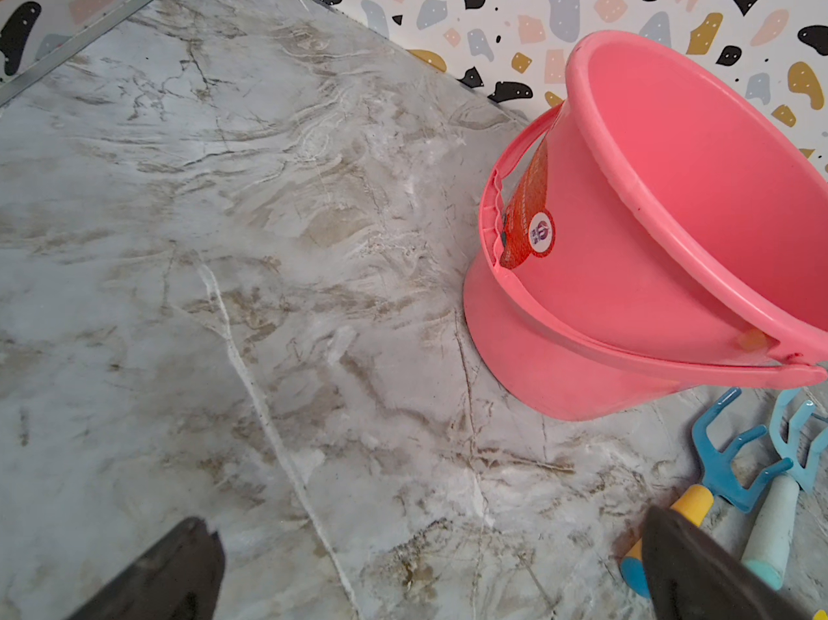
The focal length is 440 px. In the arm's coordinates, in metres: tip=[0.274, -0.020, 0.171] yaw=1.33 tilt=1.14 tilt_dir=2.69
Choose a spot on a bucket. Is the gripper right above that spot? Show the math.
Bucket: at (676, 262)
Where the gripper would land: (299, 585)
Offset right in the image: about 0.104 m
Offset up in the image: about 0.097 m
Image right, in the arm's axes = (cos(yaw), sin(yaw)) = (cos(1.33), sin(1.33)) = (0.238, 0.971)
Image up, in the arm's axes = (-sin(yaw), cos(yaw)) = (-0.971, 0.238)
Move = offset right * image right + offset up * image up = 0.104 * (0.238, 0.971) + 0.097 * (-0.971, 0.238) = (-0.069, 0.124) m
Goal = tip + move = (0.274, -0.020) + (-0.069, 0.124) = (0.205, 0.104) m
Length of the move = sqrt((-0.069)^2 + 0.124^2) = 0.142 m
Lined up (within 0.02 m)? 0.142 >= 0.02, so no
